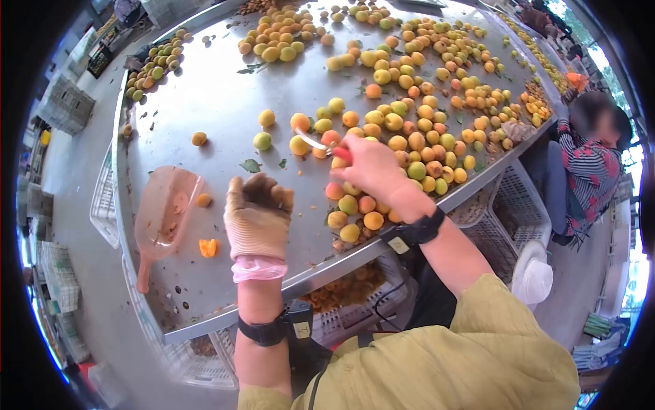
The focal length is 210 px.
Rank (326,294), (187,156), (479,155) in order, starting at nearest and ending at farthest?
1. (187,156)
2. (479,155)
3. (326,294)

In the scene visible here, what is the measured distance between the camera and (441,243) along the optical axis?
277 mm

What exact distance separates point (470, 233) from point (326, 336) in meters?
0.769

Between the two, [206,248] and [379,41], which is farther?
[379,41]

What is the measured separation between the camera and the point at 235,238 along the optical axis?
230 millimetres

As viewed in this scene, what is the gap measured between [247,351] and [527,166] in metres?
1.162

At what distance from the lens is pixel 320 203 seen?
1.339 feet

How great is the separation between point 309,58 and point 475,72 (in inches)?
24.48

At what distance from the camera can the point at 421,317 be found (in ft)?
1.290

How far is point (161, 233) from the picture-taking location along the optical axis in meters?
0.351

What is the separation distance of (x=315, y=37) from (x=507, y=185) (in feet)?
3.557

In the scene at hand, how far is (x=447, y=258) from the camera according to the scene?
27.6 cm

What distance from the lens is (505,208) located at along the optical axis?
88.1cm

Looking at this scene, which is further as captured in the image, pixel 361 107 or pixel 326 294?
pixel 326 294

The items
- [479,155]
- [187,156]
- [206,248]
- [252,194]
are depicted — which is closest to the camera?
[252,194]

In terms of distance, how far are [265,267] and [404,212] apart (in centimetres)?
19.9

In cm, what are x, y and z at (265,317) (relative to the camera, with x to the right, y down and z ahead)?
(-8.9, 13.7, 22.4)

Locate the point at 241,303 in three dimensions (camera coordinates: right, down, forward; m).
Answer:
(-0.121, 0.123, 0.228)

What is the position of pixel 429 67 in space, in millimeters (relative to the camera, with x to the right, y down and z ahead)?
(291, -442, 508)

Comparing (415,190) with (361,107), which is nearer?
(415,190)

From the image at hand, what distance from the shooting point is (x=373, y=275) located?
2.226ft

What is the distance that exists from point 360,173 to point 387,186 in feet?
0.148

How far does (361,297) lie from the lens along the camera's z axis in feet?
2.212
